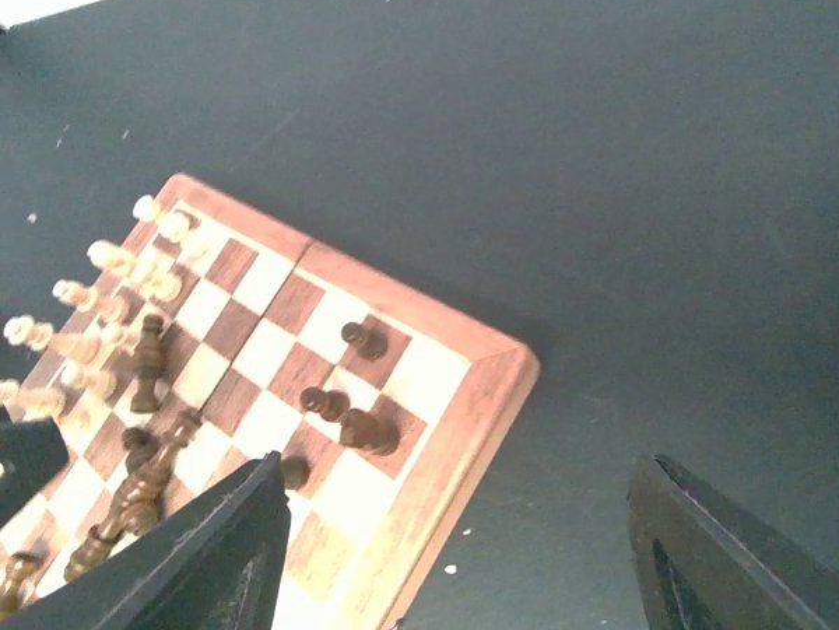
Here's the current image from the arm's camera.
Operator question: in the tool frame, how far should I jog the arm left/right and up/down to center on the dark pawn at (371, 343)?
3.9cm to the left; 6.2cm down
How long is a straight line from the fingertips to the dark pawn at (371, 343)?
16.9cm
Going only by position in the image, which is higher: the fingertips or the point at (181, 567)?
the fingertips
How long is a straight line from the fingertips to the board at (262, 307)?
23.6cm
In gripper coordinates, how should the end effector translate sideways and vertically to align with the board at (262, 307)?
10.7cm to the left; 6.8cm down
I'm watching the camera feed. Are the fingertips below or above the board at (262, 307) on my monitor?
below
